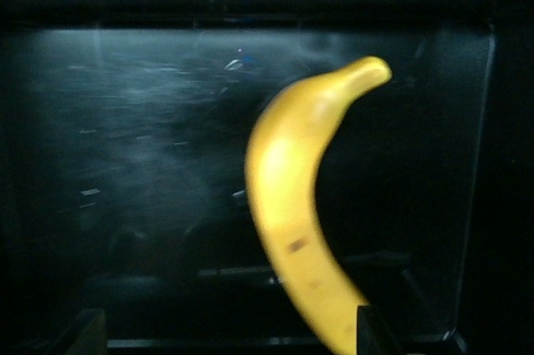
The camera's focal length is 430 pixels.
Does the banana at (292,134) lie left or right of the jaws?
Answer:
The answer is right.
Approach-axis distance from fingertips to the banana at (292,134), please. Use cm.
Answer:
Roughly 6.6 centimetres.
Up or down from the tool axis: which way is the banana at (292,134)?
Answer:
Shift up.
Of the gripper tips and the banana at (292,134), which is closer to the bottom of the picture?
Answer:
The gripper tips are nearer the bottom of the picture than the banana at (292,134).
